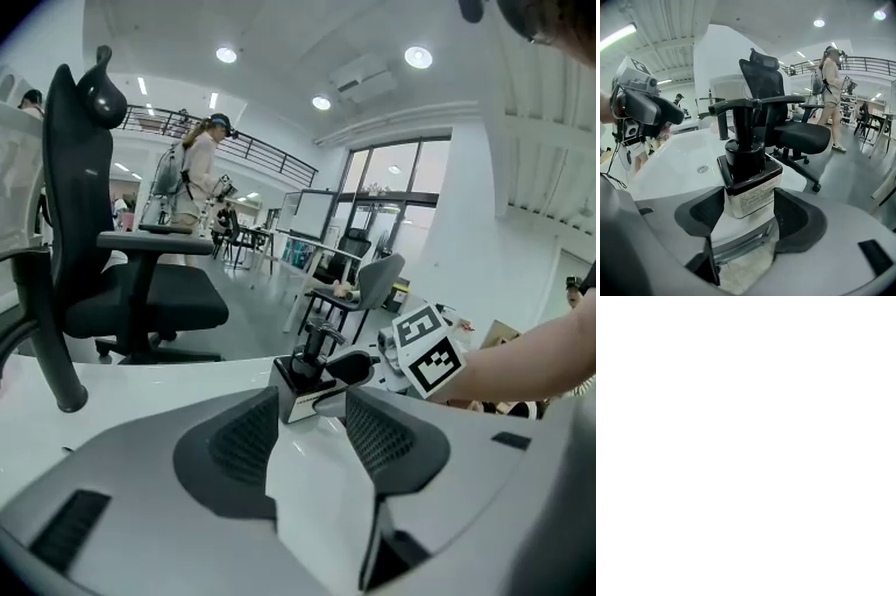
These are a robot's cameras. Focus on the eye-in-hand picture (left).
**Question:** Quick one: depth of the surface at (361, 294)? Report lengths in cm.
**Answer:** 99.7 cm

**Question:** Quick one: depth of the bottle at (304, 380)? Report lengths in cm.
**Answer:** 20.5 cm

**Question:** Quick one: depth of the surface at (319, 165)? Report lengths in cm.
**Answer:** 534.3 cm

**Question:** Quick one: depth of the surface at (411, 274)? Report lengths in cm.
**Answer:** 326.6 cm

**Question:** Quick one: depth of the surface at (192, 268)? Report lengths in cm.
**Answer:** 78.8 cm

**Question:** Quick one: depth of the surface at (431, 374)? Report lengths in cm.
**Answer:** 15.0 cm

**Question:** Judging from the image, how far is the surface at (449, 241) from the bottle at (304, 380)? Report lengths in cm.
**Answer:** 371.9 cm

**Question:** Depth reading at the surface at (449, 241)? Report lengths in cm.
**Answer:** 248.1 cm

